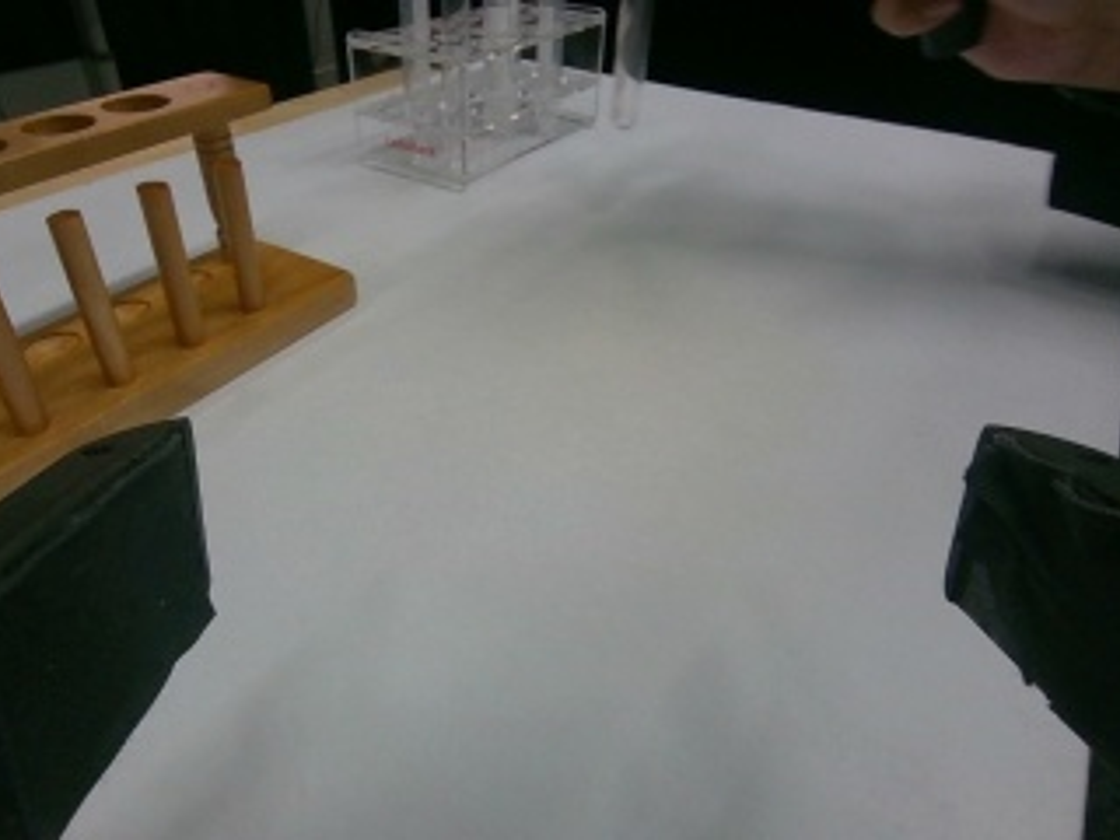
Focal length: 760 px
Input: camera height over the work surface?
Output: It's 162mm up.
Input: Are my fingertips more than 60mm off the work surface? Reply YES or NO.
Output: YES
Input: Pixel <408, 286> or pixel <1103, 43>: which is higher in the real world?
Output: Pixel <1103, 43> is higher.
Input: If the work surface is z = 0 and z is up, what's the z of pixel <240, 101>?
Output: It's 83mm up.
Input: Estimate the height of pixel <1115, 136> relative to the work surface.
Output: Its height is 57mm.
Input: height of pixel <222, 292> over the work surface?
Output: Its height is 15mm.
